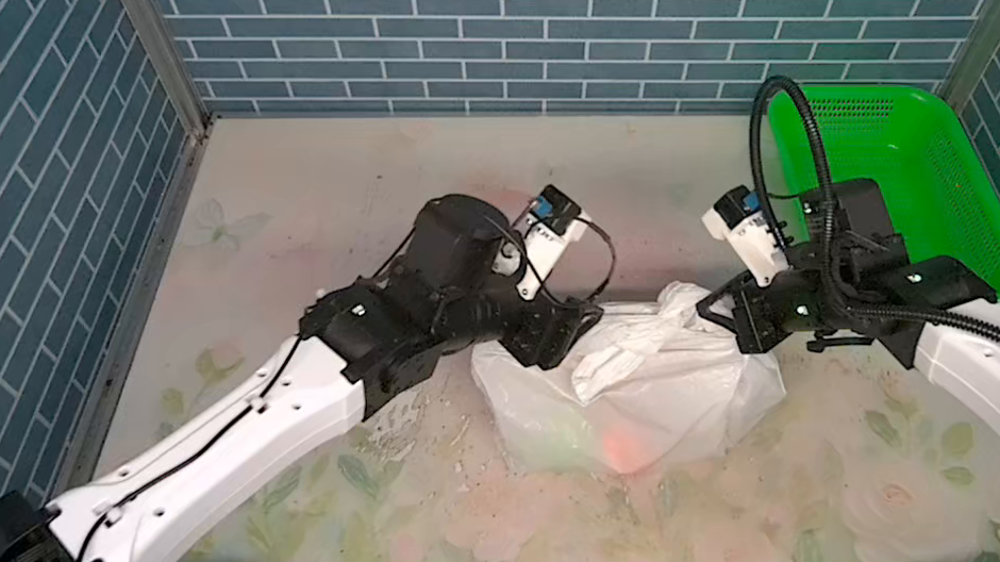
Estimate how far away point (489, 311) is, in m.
0.641
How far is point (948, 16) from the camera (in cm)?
113.8
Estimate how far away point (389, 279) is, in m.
0.593
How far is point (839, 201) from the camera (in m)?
0.645
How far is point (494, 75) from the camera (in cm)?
122.2
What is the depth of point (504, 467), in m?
0.876
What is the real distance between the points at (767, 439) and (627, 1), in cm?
61.2
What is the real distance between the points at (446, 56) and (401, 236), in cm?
28.9
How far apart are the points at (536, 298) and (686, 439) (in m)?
0.276
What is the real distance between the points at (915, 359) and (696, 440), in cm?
30.1
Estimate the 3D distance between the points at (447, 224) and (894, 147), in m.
0.883
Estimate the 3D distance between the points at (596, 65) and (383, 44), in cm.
32.6
